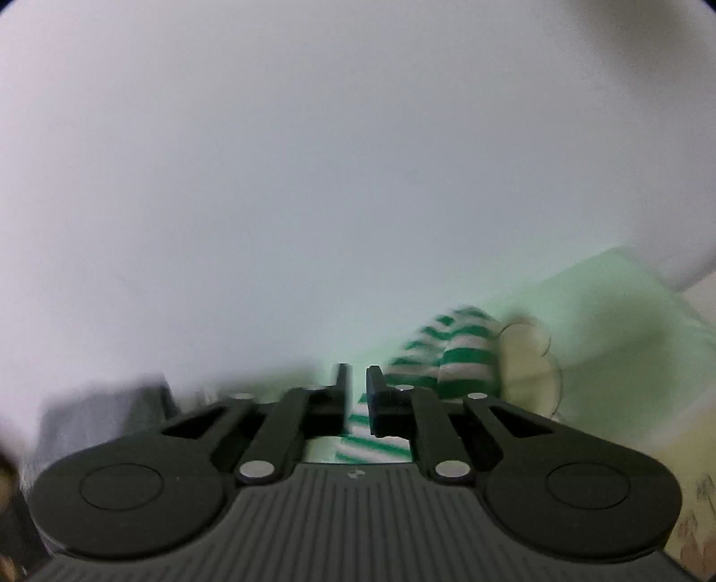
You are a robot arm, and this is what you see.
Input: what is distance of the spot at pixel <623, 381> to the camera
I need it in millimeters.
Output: 196 millimeters, roughly.
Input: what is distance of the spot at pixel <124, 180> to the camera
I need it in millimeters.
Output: 262 millimeters, roughly.
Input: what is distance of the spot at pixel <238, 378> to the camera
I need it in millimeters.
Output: 422 millimeters, roughly.
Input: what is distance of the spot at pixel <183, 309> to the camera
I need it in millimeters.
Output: 357 millimeters, roughly.
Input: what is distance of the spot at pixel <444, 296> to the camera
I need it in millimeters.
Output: 349 millimeters, roughly.
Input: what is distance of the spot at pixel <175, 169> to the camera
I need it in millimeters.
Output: 262 millimeters, roughly.
